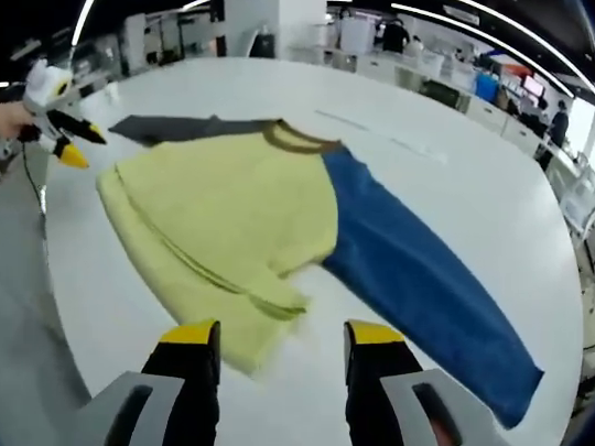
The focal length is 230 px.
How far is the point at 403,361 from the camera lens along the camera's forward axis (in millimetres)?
68

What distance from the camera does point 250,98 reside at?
53.3cm

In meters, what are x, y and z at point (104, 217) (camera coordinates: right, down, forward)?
(-0.254, -0.007, 0.231)

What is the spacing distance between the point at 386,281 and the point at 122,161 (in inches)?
16.88

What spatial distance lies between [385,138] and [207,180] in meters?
0.33

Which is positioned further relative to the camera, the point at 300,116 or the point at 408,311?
the point at 300,116

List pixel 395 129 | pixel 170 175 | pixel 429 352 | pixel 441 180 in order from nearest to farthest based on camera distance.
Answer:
pixel 429 352
pixel 170 175
pixel 441 180
pixel 395 129

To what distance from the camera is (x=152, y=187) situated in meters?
0.27

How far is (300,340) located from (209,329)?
0.10 meters

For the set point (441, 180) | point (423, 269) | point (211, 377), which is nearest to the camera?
point (211, 377)

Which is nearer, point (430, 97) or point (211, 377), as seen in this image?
point (211, 377)

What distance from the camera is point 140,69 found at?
12.773ft

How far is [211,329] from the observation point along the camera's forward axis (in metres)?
0.09

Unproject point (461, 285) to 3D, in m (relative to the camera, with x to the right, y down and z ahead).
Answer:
(0.173, 0.066, 0.196)

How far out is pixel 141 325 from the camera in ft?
0.50

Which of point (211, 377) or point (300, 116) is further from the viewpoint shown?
point (300, 116)

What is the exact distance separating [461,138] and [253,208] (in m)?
0.59

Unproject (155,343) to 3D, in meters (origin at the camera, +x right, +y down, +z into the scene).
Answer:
(-0.113, 0.099, 0.146)

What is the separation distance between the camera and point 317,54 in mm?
2589

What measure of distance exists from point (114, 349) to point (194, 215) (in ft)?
0.55

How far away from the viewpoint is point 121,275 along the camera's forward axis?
18.2 cm

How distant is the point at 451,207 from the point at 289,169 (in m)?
0.24

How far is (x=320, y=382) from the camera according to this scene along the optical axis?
0.462ft
